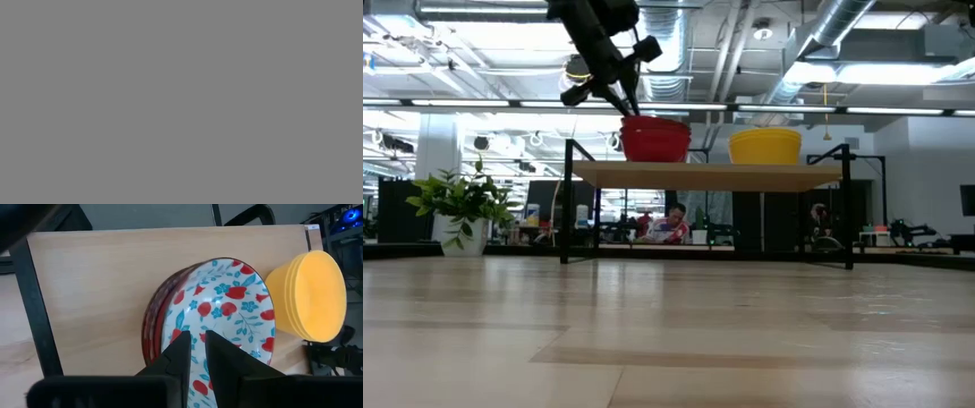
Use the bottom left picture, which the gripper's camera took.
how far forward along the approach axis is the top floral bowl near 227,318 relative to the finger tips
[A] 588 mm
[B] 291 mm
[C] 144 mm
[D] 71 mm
[D] 71 mm
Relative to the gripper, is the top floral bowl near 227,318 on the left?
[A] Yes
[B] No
[B] No
